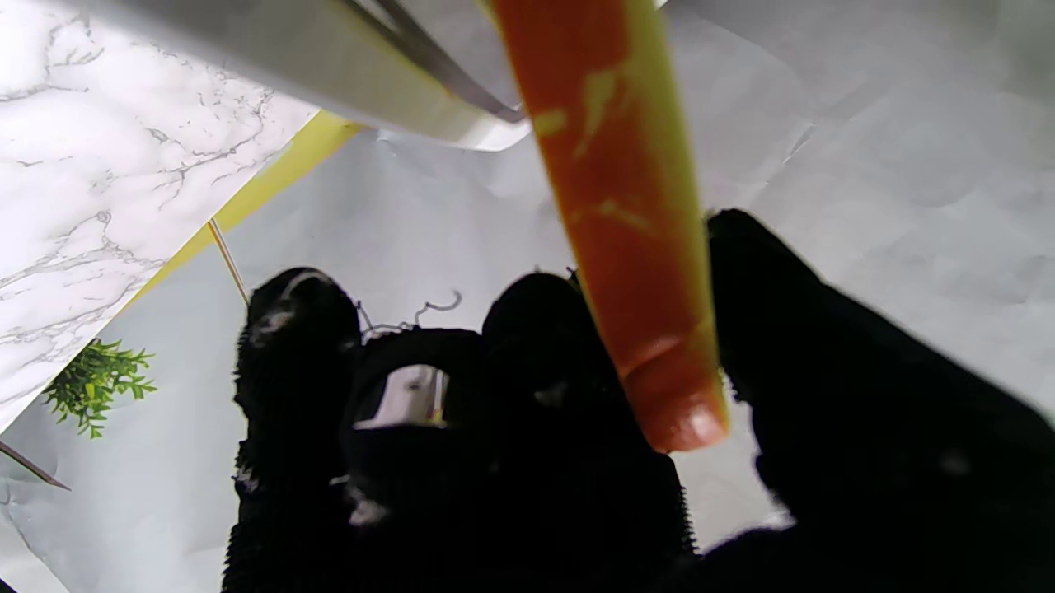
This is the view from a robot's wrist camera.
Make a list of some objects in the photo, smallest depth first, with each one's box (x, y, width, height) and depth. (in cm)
- white marble board: [0, 0, 317, 432], 25.1 cm
- green artificial plant: [44, 339, 113, 100], 52.5 cm
- yellow strip: [129, 111, 232, 193], 60.0 cm

